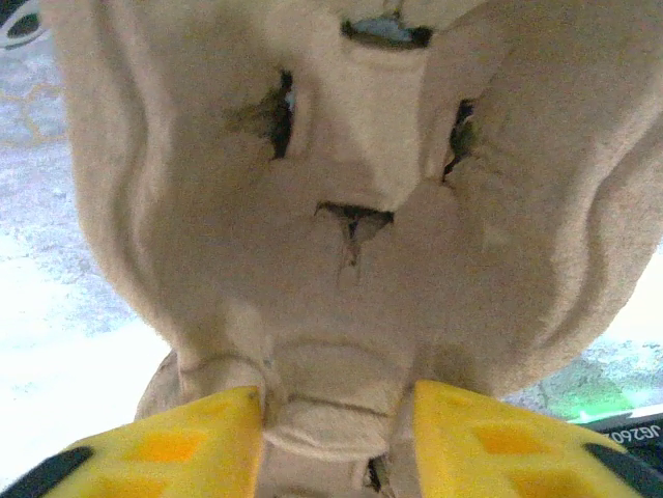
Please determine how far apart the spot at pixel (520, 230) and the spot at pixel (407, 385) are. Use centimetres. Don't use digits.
four centimetres
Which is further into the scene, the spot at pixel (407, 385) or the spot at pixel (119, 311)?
the spot at pixel (119, 311)
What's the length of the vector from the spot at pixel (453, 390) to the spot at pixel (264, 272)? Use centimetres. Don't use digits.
five centimetres
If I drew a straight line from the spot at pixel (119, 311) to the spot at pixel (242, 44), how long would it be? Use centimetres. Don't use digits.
fourteen centimetres
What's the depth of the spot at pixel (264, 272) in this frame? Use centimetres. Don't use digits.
ten centimetres
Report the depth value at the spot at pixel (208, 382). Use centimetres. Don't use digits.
ten centimetres
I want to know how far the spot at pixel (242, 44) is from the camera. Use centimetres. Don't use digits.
nine centimetres
